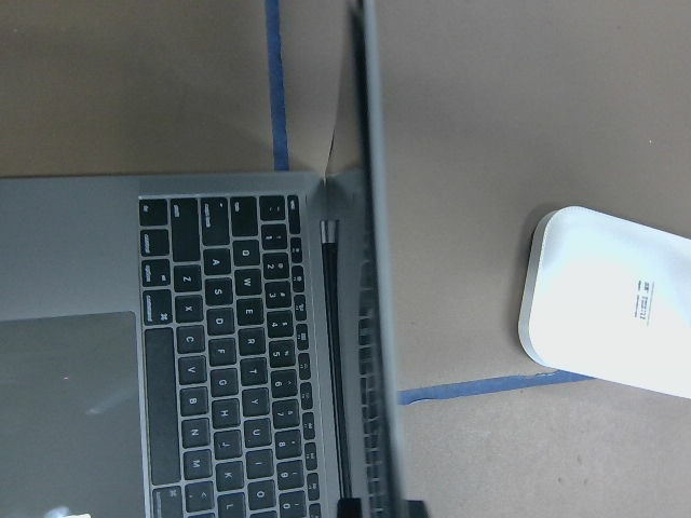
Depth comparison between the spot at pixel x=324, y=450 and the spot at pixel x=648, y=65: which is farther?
The spot at pixel x=648, y=65.
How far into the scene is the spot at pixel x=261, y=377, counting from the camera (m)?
Somewhere near 0.323m.
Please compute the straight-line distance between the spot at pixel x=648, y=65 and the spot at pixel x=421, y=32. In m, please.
Just about 0.200m.
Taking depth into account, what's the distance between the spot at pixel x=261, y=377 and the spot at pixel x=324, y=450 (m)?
Estimated: 0.063m.
